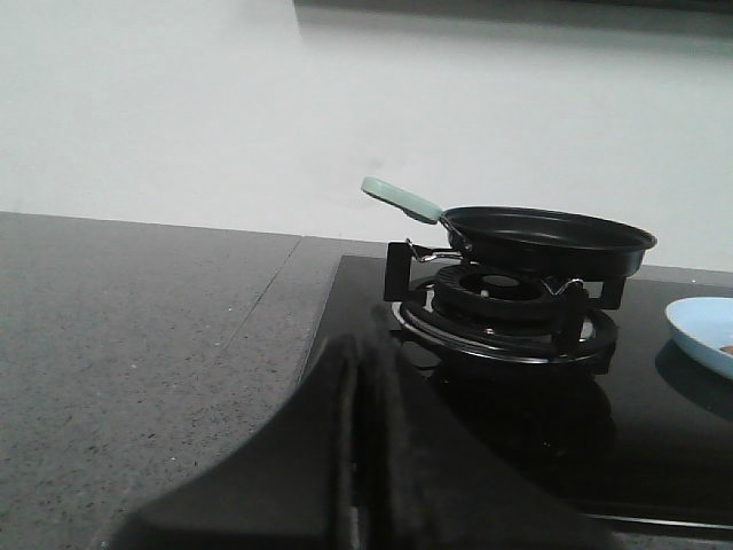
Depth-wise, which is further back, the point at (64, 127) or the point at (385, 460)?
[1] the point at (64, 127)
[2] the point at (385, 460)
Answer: [1] the point at (64, 127)
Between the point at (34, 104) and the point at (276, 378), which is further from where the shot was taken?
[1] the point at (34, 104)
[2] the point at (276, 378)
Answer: [1] the point at (34, 104)
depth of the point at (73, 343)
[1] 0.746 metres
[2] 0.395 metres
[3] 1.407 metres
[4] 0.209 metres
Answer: [2] 0.395 metres
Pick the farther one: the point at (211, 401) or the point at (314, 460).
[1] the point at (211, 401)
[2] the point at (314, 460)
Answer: [1] the point at (211, 401)
